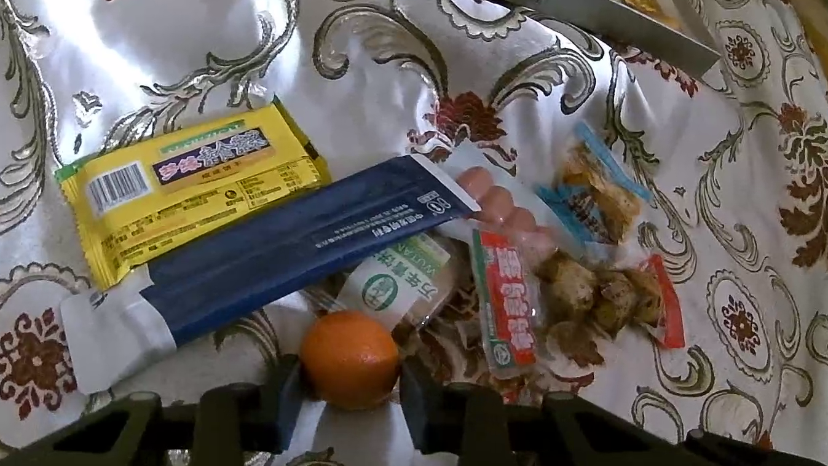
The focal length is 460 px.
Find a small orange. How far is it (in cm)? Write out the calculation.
Pixel: (350, 358)
Endpoints: (327, 403), (371, 317)
Size in pixels = sqrt((371 - 327)^2 + (403 - 317)^2) = 97 px
Actual size ≈ 3.2 cm
Depth = focal length * actual size / size in pixels = 460 * 3.2 / 97 = 15.2 cm
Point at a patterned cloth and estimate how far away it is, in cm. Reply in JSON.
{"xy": [102, 16], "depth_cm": 17.5}
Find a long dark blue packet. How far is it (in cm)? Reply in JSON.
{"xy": [286, 249], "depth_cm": 16.7}
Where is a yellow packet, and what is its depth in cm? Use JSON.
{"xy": [188, 192], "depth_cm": 17.1}
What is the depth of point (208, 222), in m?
0.169
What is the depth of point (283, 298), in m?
0.171
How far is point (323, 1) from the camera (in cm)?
19.6
